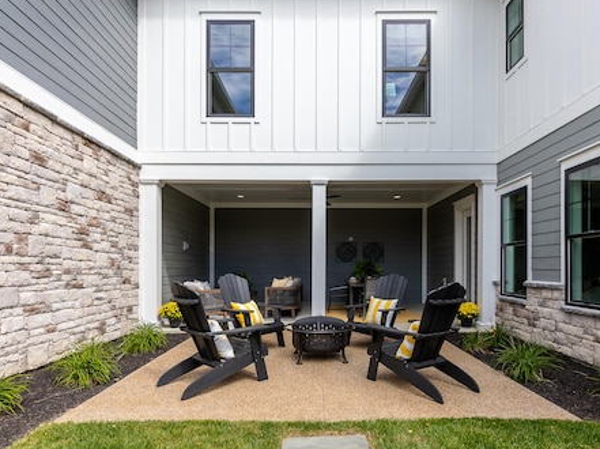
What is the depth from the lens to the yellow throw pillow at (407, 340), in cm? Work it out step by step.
Edge pixels: (415, 320), (401, 360)
Actual size parallel to the image plane ≈ 40.7 cm
Size in the image = sqrt((415 - 401)^2 + (360 - 320)^2) = 42 px
Focal length ≈ 390 px
Distance from the camera = focal length * actual size / size in the image = 390 * 40.7 / 42 = 377.9 cm
